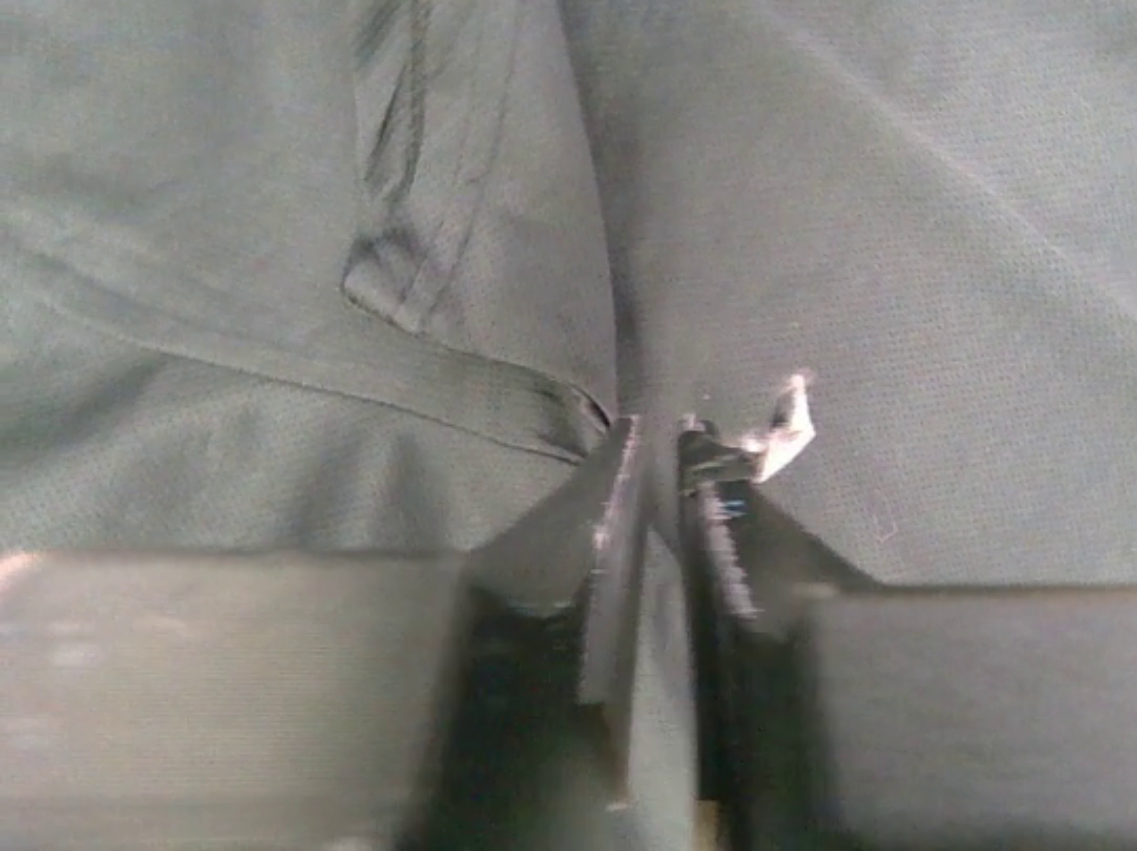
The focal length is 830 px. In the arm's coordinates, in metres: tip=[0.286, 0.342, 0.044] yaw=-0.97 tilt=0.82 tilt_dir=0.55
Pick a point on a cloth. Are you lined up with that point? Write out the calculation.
Cloth: pixel (423, 158)
Spot straight below the gripper: (656, 422)
Offset right in the picture ≈ -0.048 m
Offset up in the picture ≈ 0.054 m
Picture right, in the arm's axes = (cos(yaw), sin(yaw)) = (cos(-0.97), sin(-0.97)) = (0.565, -0.825)
Picture up, in the arm's axes = (-sin(yaw), cos(yaw)) = (0.825, 0.565)
Move = offset right * picture right + offset up * picture up = -0.048 * (0.565, -0.825) + 0.054 * (0.825, 0.565) = (0.017, 0.070) m
Target = tip + move = (0.286, 0.342) + (0.017, 0.070) = (0.303, 0.412) m
Distance to move = sqrt(0.017^2 + 0.070^2) = 0.072 m
Lined up (within 0.02 m)? 0.072 >= 0.02, so no
